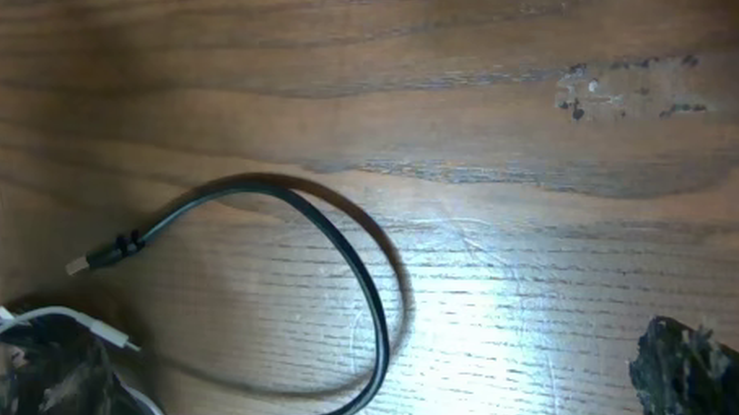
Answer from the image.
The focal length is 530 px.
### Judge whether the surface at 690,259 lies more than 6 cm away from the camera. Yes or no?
Yes

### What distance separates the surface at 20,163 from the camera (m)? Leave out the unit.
0.241

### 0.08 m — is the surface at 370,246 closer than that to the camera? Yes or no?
No

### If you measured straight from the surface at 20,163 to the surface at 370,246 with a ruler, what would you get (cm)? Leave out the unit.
17.5

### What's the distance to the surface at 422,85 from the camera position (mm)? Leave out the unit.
165

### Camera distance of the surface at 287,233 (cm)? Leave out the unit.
20.0

